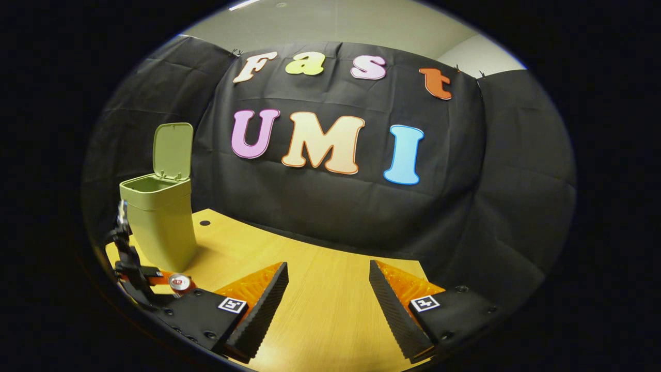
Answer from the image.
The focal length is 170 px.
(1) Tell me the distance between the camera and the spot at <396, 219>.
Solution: 75.6 centimeters
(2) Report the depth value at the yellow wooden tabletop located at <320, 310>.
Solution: 34.9 centimeters
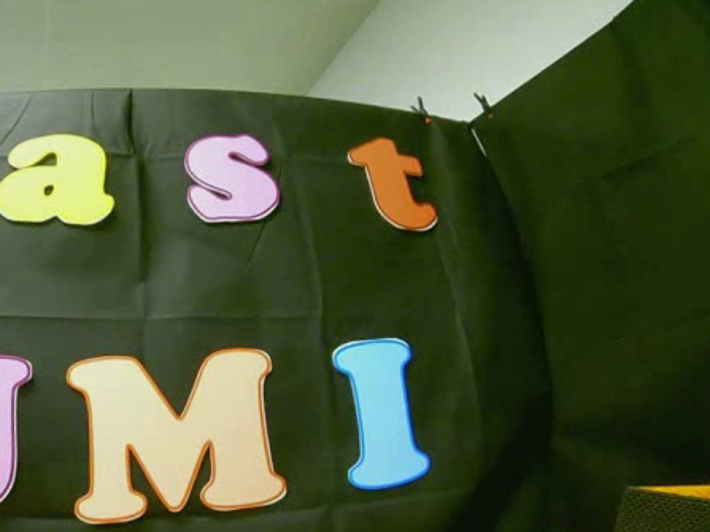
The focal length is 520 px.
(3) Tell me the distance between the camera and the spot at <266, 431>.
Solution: 74.1 centimeters
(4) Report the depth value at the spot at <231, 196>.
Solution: 92.0 centimeters
